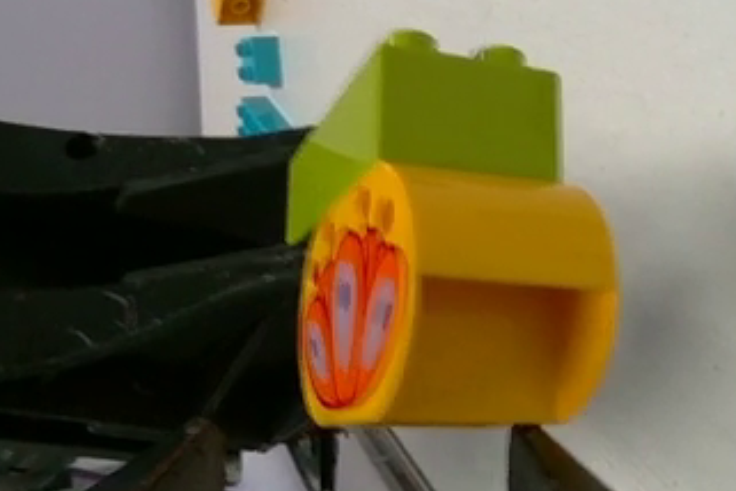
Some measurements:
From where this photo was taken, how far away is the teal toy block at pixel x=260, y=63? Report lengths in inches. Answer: The z-distance from the camera to the teal toy block at pixel x=260, y=63 is 24.5 inches.
